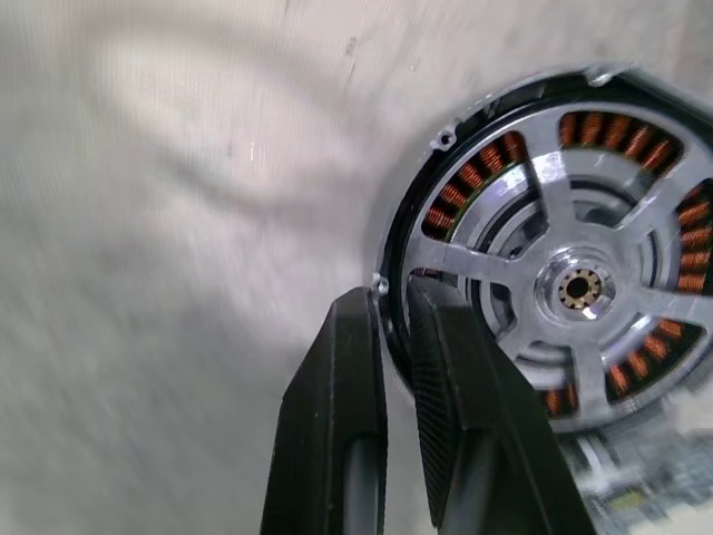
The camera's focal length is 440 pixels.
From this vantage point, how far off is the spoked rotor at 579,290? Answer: 4.7 inches
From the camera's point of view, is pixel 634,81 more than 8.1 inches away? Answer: No
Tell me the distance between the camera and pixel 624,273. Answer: 4.7 inches
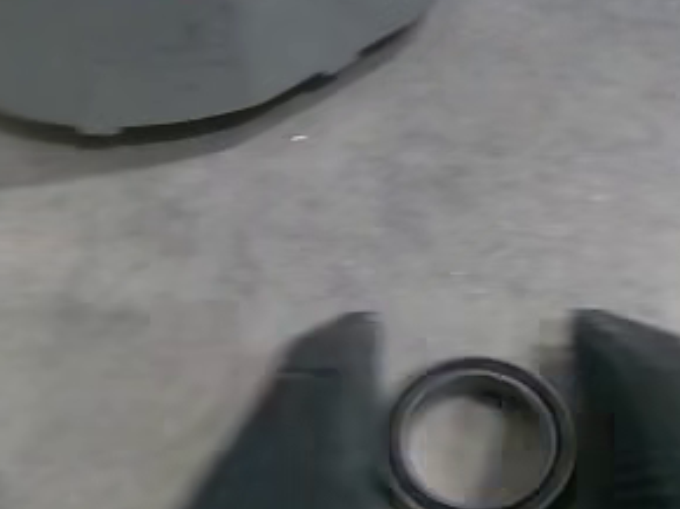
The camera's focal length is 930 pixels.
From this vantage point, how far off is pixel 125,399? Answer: 4.0 inches
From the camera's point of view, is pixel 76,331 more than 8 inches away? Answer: No
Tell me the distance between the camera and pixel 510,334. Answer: 4.0 inches
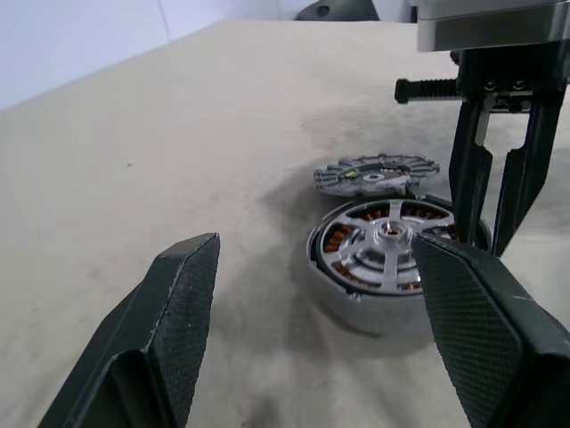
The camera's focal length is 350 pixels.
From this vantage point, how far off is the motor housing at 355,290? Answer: 6.7 inches
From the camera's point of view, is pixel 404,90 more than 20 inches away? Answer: No
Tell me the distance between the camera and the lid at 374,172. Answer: 9.9 inches
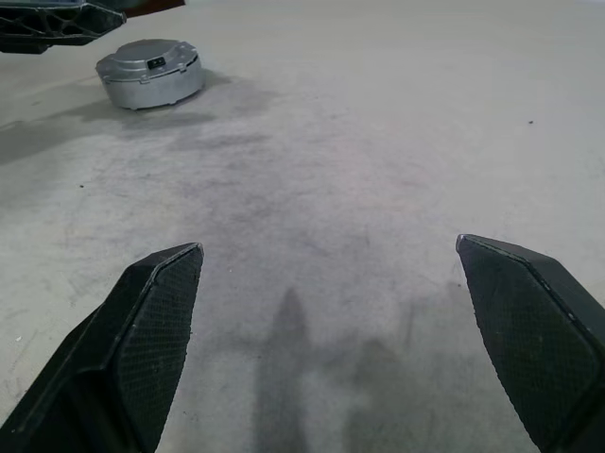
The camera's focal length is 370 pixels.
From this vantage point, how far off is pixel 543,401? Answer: 2.6 inches
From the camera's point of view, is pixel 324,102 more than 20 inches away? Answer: No
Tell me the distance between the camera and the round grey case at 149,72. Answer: 11.5 inches
